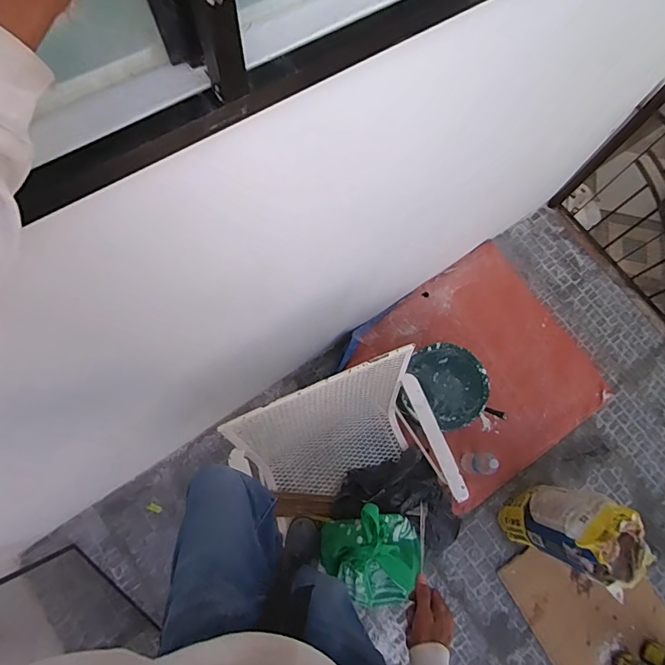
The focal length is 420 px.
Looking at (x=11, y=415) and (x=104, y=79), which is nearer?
(x=104, y=79)

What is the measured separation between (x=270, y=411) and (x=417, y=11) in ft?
2.905

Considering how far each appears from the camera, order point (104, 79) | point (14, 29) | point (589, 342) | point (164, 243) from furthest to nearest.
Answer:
point (589, 342), point (164, 243), point (104, 79), point (14, 29)

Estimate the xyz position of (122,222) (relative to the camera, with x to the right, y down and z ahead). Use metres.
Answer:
(-0.665, -0.349, 1.370)

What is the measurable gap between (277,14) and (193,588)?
71.7cm

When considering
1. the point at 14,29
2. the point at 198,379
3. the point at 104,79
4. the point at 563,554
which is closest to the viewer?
the point at 14,29

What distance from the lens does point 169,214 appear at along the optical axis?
1463 millimetres

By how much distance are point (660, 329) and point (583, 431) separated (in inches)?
24.55

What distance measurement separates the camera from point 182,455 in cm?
166.4

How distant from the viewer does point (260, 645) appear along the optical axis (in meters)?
0.423

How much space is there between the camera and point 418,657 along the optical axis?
55.8cm

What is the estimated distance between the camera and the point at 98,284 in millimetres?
1368

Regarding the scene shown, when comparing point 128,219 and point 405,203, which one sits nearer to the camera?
point 128,219

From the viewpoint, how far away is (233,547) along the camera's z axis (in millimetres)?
678

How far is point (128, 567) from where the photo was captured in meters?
1.544

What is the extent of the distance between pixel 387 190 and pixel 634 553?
1428mm

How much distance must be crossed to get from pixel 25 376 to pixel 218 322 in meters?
0.650

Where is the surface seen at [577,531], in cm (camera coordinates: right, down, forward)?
(71.0, 57.6, 120.9)

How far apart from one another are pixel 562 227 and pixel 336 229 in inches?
44.05

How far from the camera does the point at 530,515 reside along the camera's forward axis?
145.9 centimetres

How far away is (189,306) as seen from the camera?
159.7 centimetres

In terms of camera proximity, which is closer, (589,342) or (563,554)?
(563,554)

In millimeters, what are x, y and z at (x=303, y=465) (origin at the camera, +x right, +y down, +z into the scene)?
(-94, 428, 1369)
